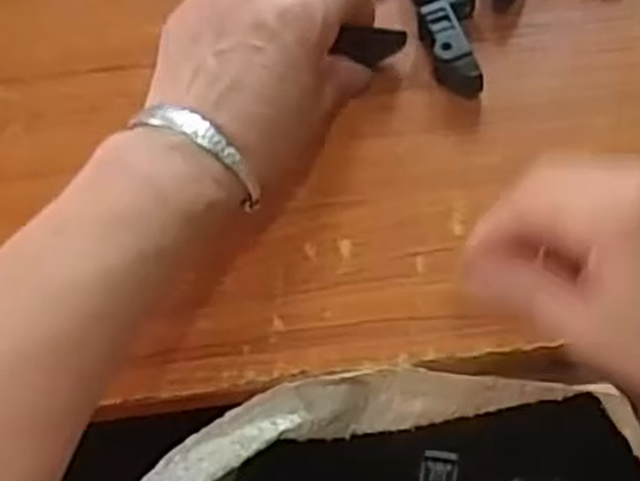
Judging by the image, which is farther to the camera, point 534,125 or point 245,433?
point 534,125

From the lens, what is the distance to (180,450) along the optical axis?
0.39 meters

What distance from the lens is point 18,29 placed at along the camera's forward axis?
1.678 feet

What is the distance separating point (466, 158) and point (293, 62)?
0.349 feet

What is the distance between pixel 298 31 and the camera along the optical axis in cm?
39.1

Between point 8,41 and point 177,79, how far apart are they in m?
0.16

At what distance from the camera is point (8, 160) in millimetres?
488

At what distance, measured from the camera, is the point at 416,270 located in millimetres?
428

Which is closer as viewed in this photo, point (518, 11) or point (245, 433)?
point (245, 433)

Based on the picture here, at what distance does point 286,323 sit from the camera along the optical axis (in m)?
0.43

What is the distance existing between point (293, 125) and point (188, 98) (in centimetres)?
4.7

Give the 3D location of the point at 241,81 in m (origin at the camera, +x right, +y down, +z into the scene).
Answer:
(-0.032, -0.068, 0.386)

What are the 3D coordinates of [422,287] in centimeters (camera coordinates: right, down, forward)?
(5.1, 2.3, 42.3)

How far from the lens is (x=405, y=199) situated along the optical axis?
44.3cm

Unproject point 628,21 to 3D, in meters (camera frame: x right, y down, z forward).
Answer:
(0.168, -0.120, 0.461)

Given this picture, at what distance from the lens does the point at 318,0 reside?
1.302 ft

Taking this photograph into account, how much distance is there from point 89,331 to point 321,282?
130 mm

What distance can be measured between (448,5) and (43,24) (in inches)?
8.81

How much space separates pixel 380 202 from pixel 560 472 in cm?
18.9

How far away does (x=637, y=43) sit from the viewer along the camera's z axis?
0.46 meters
